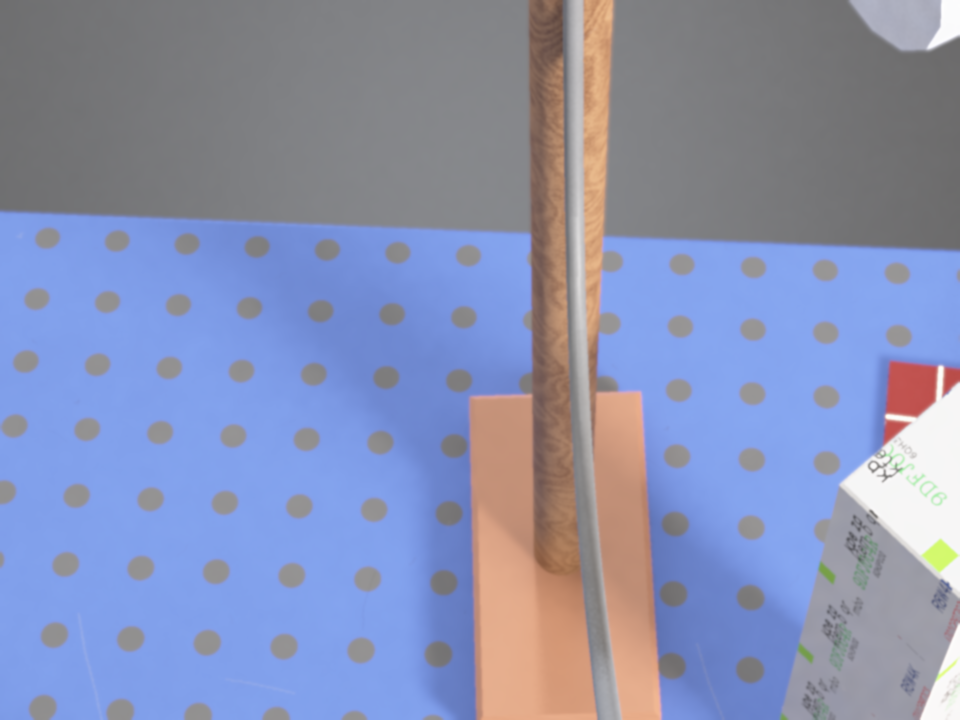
1. At what distance from the camera does the point at 785,656 appear? Tell me briefly.
Approximately 739mm.
2. Camera distance of the point at 802,565? Tell me briefly.
753mm or so.
3. How much distance separates the camera from the point at 187,603? Answer in a sentence.
Its depth is about 752mm.
4. Between the point at 261,231 and the point at 342,122, which is further from where the shot was taken? Answer in a sentence.
The point at 342,122 is farther.
5. What's the distance to the point at 487,658 from the camera position? Tell me briefly.
725mm, roughly.
6. What's the camera's distance to the point at 511,561? Answer in a sentence.
The point at 511,561 sits about 740mm away.
7. Length of the straight line joining the point at 487,658 and the point at 187,603? Answer in a sentence.
It's about 100mm.
8. How much distance lies between the point at 342,122 and the point at 785,656, point to point? Tell me briefly.
Roughly 1272mm in a straight line.
